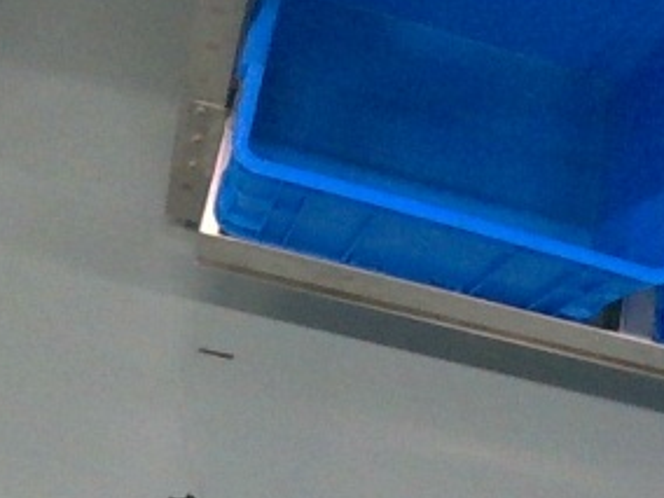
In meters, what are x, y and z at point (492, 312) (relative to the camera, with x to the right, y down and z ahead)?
(0.162, 0.067, 0.975)

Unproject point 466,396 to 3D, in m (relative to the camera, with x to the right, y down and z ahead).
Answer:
(0.163, 0.183, 1.156)

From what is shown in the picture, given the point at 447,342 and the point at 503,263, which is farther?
the point at 447,342

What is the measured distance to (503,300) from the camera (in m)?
0.97

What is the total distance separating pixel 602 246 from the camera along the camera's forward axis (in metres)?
1.00

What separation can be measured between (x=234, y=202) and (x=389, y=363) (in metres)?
0.36

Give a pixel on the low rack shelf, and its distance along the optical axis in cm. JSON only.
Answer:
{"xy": [457, 305], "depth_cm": 97.4}

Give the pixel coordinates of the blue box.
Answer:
[471,75]

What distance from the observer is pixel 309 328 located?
1.15 m

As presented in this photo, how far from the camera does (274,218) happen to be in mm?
887

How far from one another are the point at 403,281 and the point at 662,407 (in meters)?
0.46

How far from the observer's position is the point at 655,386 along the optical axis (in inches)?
47.98

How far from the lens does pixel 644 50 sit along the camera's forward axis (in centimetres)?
103.7

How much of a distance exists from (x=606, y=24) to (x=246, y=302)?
1.657ft

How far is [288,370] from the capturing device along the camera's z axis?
3.672ft

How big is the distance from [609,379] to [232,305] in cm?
48.6

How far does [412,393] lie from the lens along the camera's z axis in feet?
3.74
